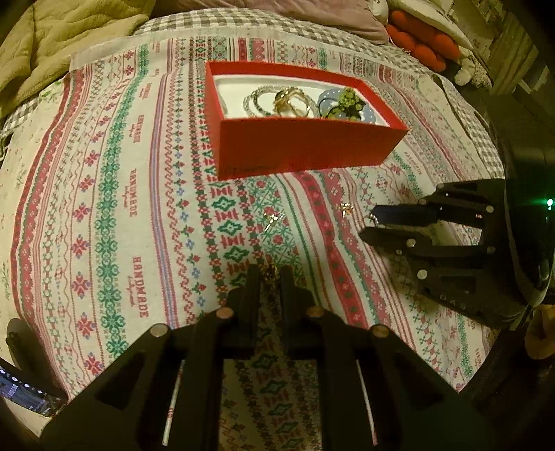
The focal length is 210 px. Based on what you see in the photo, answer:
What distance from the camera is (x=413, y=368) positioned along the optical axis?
44 millimetres

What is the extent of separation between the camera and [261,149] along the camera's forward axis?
0.14 metres

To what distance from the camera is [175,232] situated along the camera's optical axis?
13.3 centimetres

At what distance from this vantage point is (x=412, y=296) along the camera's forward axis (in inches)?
5.64

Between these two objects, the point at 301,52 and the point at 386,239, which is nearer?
the point at 386,239

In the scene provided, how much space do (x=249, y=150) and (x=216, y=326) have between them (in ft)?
0.36

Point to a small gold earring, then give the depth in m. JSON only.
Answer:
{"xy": [271, 270], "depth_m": 0.136}

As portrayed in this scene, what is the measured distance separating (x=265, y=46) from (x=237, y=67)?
19.1 centimetres

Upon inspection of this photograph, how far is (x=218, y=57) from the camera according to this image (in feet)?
0.83

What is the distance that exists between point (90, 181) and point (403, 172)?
31.8cm

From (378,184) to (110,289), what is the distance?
9.71 inches

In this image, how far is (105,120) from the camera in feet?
0.53

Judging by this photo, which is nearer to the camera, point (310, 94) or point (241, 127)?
point (241, 127)

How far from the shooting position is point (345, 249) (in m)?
0.16

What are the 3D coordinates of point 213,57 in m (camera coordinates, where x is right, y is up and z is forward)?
(-0.085, 0.249, 0.252)

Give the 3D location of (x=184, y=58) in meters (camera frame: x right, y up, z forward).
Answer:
(-0.127, 0.240, 0.234)

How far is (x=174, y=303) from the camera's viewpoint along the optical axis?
0.377 feet

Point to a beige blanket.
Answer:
(52, 45)

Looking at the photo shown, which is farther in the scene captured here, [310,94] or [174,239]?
[310,94]

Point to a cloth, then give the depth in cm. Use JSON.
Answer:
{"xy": [300, 231], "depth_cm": 15.2}

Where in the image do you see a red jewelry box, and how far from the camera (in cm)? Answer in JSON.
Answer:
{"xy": [305, 146], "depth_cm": 15.0}
